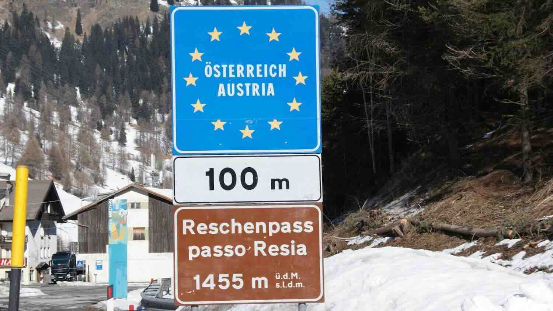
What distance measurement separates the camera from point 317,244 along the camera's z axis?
514 cm

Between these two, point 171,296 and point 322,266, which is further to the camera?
point 171,296

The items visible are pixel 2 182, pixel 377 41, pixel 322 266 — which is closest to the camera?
pixel 322 266

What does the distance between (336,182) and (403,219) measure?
1820 centimetres

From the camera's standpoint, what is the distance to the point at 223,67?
5109 millimetres

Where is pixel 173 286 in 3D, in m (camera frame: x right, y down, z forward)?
(-0.80, 1.02, 5.02)

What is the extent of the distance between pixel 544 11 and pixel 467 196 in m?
4.85

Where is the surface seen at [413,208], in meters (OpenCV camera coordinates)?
(4.19, 1.61, 19.75)

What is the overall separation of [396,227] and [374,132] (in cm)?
1875

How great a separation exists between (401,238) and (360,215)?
4.05m

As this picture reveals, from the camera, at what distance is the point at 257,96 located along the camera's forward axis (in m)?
5.11

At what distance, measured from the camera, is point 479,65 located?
658 inches

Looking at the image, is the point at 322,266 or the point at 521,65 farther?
the point at 521,65

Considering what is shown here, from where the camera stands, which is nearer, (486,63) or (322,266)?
(322,266)

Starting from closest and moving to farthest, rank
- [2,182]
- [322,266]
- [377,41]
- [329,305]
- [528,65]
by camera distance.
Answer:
[322,266] → [329,305] → [528,65] → [377,41] → [2,182]

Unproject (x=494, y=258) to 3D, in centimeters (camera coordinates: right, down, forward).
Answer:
(369, 174, 1089)

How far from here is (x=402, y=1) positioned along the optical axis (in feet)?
70.8

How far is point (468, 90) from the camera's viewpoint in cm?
2230

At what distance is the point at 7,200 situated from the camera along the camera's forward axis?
69.4 m

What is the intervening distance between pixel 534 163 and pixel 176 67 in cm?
1419

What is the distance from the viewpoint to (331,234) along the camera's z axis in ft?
64.1

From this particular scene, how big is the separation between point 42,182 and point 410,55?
61582 mm

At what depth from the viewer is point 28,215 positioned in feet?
227
